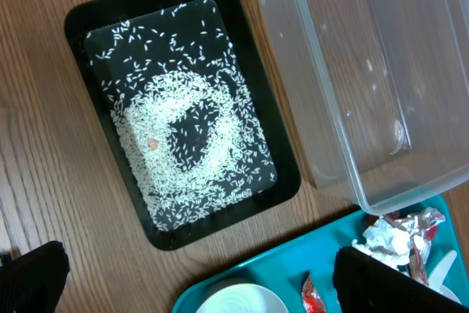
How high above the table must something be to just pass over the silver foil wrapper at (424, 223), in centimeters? Its top is 3.7 centimeters up.
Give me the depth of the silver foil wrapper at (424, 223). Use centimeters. That's 37.6 centimeters.
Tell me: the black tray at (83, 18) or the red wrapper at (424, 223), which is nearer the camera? The closer one is the black tray.
